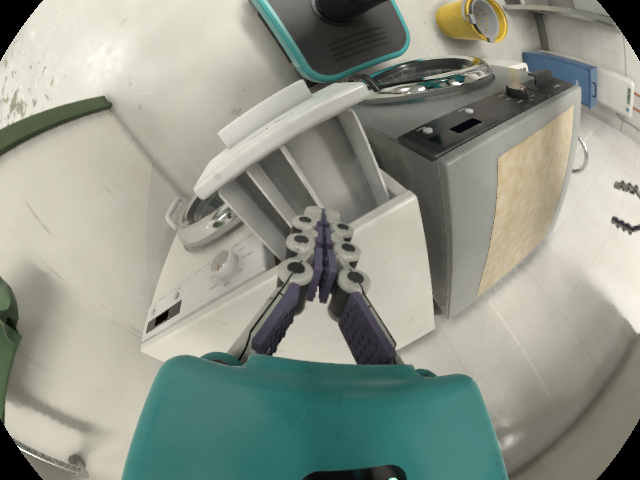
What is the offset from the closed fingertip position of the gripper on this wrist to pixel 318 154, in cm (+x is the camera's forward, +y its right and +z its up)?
(15.1, -0.2, 11.7)

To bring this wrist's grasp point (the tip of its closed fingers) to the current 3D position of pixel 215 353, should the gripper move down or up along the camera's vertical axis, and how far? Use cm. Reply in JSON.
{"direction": "down", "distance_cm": 3.7}

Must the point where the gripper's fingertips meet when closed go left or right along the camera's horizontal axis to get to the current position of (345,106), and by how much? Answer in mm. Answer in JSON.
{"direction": "right", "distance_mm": 25}

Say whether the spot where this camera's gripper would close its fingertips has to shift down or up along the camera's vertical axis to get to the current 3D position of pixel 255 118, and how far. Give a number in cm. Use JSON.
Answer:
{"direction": "up", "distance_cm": 13.8}

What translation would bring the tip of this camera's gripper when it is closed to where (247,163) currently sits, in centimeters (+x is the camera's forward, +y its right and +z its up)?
(5.4, -7.3, 7.1)

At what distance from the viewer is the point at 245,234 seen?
1.278ft

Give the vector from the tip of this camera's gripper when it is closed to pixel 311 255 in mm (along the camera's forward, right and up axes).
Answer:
(-44, -4, -13)

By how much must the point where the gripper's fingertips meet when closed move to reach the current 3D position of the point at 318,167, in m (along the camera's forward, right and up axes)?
(0.163, -0.002, 0.101)

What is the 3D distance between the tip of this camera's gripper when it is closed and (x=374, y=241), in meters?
0.148

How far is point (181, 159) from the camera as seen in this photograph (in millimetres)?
860

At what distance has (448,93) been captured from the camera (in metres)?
0.391

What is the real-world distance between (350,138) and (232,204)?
0.179m

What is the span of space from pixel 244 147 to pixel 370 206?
0.248 m

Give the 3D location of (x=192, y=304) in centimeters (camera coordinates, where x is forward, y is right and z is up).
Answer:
(32.5, -21.9, -11.1)

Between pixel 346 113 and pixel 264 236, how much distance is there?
0.613 feet

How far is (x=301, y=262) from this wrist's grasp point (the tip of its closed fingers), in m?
0.057

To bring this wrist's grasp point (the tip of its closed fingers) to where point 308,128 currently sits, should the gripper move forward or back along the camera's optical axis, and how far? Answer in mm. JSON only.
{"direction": "forward", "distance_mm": 52}

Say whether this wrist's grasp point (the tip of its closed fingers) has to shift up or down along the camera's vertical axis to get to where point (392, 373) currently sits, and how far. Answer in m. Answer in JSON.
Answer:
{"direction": "down", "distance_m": 0.039}

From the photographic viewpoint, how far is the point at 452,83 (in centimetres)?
33.5

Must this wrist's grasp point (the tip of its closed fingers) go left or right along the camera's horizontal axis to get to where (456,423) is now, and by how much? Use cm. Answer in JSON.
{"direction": "right", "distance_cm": 3.0}
